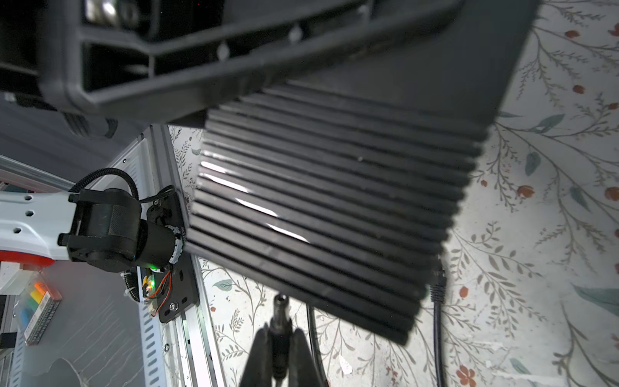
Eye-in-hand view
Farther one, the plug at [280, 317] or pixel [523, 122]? Pixel [523, 122] is further away.
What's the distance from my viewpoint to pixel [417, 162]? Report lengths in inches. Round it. About 2 inches.
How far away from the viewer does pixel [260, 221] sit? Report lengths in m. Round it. 0.07 meters from the camera.
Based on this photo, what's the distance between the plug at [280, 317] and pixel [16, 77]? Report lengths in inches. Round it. Best guess: 4 inches.
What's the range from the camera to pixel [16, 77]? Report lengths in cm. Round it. About 5 centimeters from the camera.
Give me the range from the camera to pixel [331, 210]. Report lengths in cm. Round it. Close to 6 centimeters.
